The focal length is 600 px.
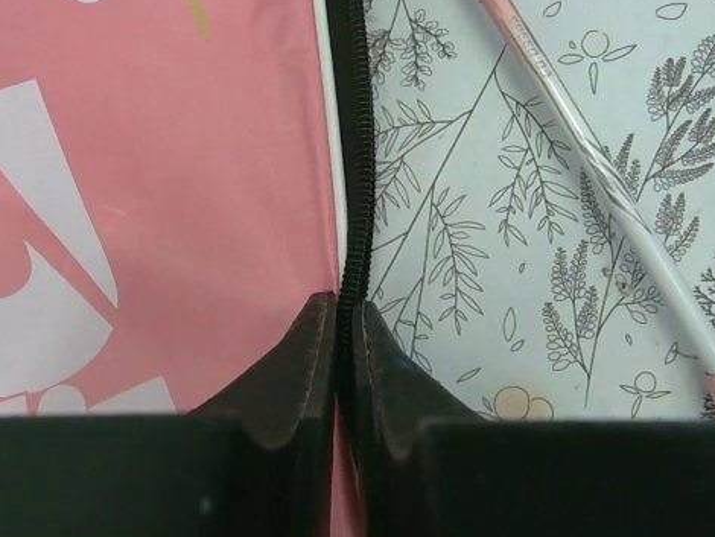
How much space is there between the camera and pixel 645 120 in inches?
6.62

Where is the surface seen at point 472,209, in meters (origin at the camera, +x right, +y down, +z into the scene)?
(0.033, -0.017, 0.170)

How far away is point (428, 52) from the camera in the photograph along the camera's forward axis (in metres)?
0.173

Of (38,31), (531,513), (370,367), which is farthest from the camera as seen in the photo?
(38,31)

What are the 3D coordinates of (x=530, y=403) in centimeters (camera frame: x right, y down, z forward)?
(4.7, 3.7, 16.6)

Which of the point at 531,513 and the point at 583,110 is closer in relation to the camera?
the point at 531,513

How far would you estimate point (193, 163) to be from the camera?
0.157m

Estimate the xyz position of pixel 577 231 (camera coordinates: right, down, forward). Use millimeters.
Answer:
(62, -10, 168)

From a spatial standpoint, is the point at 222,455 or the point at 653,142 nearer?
the point at 222,455

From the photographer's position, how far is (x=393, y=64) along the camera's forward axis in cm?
17.4

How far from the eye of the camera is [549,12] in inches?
6.76

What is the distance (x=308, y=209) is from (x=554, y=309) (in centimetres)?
7.4

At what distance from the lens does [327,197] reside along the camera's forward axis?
0.148m

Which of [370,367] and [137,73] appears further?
[137,73]

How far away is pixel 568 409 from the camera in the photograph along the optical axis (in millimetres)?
166

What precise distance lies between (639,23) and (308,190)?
10.9 centimetres

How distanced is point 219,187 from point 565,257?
9.7 cm

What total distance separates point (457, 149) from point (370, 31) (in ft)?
0.146

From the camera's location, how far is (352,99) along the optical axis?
0.146m

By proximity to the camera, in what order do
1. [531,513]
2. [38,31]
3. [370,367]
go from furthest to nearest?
[38,31] → [370,367] → [531,513]

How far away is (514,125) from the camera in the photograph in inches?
6.71

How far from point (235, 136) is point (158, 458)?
13.2cm

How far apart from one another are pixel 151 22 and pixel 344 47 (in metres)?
0.056
